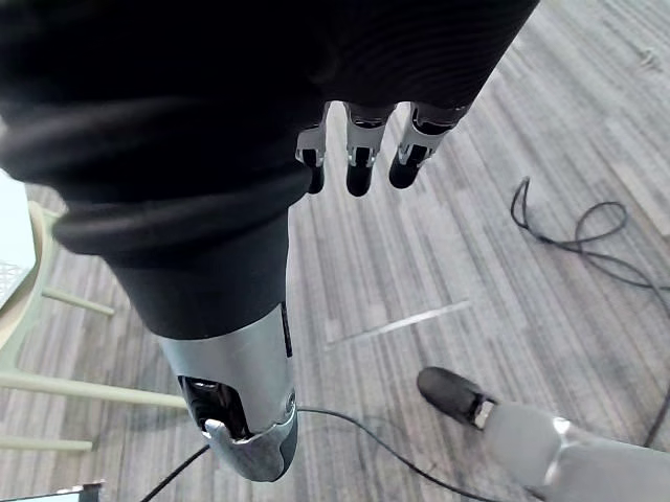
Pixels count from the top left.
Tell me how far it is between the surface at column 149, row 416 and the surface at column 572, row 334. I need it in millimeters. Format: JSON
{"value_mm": 950}
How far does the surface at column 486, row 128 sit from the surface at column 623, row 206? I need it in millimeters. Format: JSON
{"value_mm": 328}
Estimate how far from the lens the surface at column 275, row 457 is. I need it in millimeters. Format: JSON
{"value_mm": 109}
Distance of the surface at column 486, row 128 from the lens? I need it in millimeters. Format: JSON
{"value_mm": 757}
